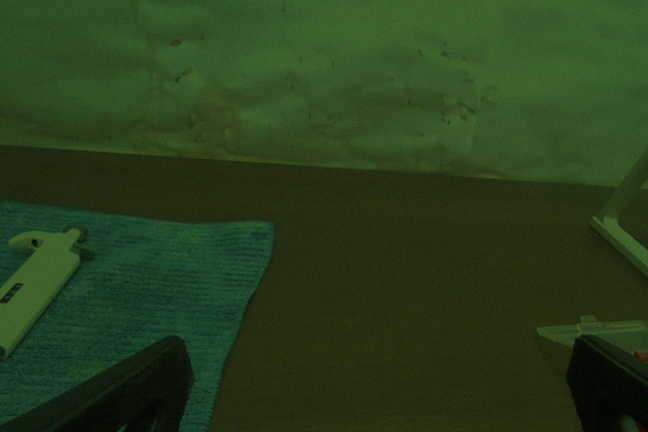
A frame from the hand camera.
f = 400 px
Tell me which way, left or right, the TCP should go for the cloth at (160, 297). Left
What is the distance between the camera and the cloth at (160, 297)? 33.3 cm
